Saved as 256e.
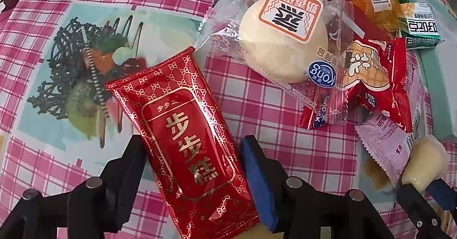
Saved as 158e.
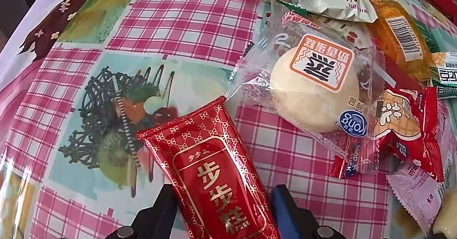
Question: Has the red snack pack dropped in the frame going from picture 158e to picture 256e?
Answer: no

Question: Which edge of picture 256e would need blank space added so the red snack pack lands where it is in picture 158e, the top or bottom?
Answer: top

